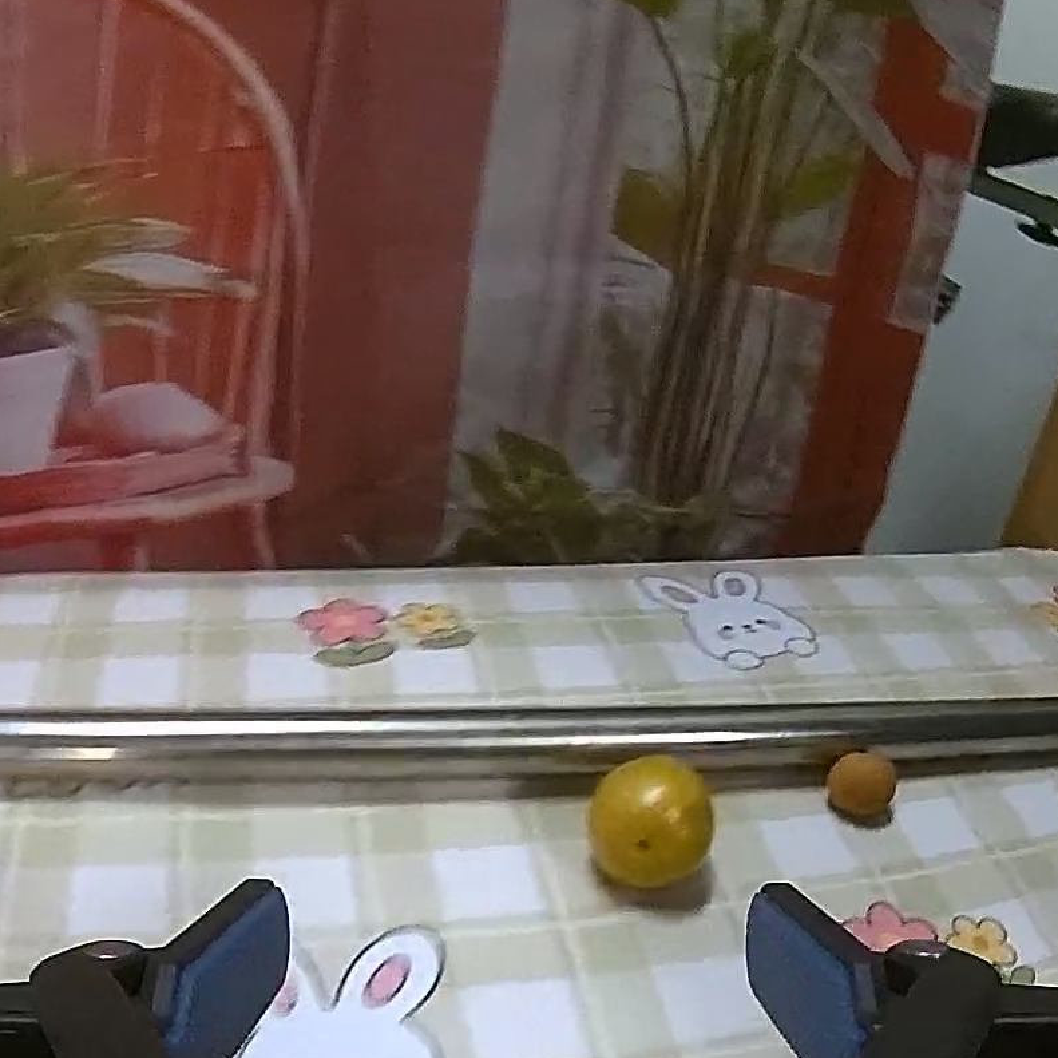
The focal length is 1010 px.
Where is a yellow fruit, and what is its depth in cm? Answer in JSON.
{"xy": [652, 824], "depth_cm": 32.4}
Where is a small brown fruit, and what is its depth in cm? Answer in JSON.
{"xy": [862, 784], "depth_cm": 37.5}
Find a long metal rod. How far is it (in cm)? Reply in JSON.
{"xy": [397, 730], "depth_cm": 35.8}
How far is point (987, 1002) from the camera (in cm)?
8.7
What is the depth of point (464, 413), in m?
0.644
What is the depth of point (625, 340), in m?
0.642
